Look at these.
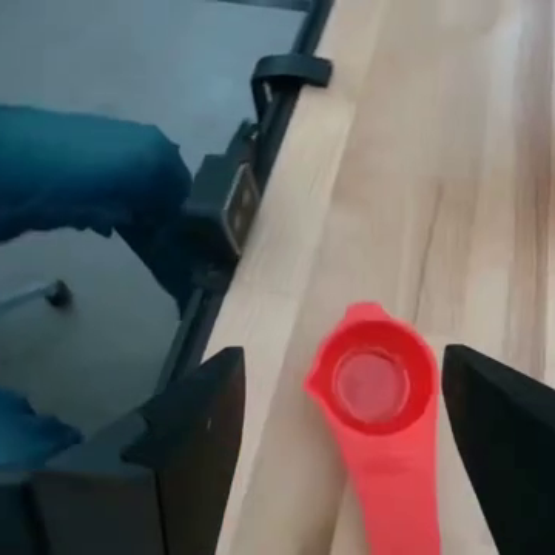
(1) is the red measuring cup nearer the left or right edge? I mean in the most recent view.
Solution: right
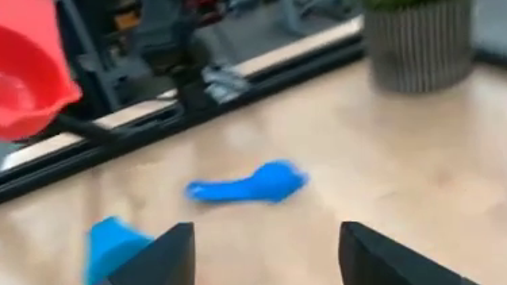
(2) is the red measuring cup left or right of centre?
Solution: left
